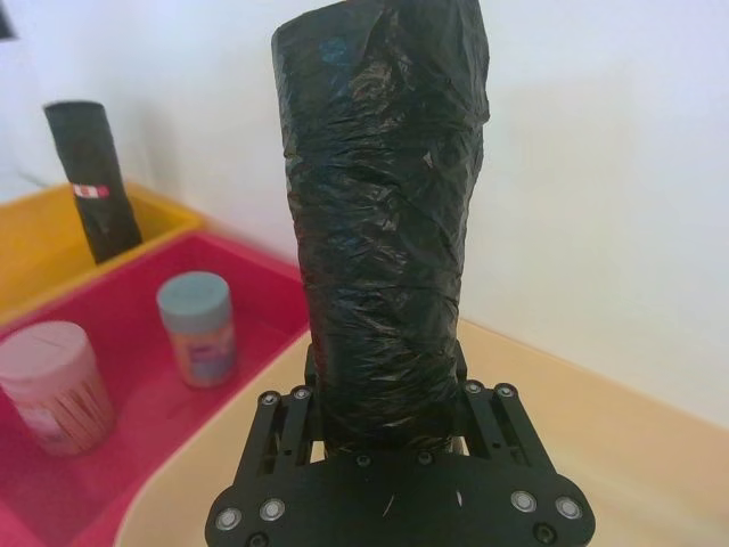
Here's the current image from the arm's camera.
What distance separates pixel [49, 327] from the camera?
282 millimetres.
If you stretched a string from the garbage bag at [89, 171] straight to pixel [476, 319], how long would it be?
350 millimetres.
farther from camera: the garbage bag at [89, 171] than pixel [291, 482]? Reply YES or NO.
YES.
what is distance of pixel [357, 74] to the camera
93 millimetres.
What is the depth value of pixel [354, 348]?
122 millimetres.
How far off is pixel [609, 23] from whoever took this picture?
203 millimetres.
